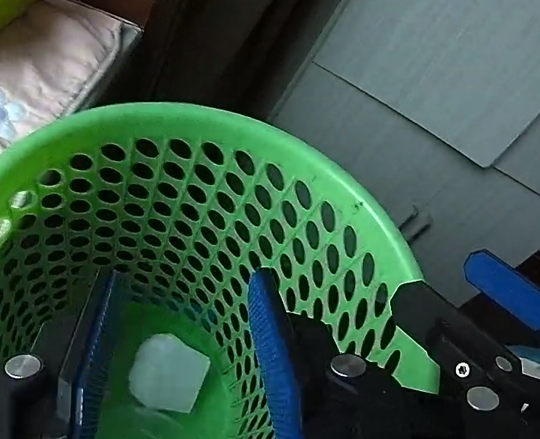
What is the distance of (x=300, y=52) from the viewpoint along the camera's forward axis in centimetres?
66.4

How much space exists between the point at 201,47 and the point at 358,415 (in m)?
0.767

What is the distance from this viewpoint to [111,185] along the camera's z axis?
29.6 centimetres

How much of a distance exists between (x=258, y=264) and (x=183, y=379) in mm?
130

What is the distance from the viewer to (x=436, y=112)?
0.676 m

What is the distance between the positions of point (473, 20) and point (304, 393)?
2.061 ft

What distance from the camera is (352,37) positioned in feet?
1.984

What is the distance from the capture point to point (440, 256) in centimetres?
96.4

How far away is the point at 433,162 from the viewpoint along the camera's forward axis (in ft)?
2.491

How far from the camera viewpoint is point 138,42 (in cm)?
39.5

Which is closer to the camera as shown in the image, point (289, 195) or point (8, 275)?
point (8, 275)

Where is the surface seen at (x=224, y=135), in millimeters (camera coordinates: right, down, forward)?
(-30, -56, 303)

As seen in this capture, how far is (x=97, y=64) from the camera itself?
0.328 meters

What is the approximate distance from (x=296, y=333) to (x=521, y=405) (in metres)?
0.077

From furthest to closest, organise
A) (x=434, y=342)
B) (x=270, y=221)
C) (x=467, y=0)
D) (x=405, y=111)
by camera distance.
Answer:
(x=405, y=111)
(x=467, y=0)
(x=270, y=221)
(x=434, y=342)

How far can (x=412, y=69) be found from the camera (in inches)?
24.71

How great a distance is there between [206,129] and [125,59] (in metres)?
0.132

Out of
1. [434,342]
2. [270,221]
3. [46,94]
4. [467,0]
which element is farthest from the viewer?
[467,0]

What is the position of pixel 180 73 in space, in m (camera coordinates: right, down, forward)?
(-0.158, -0.264, 0.796)

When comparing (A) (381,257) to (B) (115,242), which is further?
(B) (115,242)

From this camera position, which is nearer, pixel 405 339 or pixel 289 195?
pixel 405 339

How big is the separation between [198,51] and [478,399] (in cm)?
77.2

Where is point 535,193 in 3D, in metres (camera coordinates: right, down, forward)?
(0.523, -0.033, 0.794)
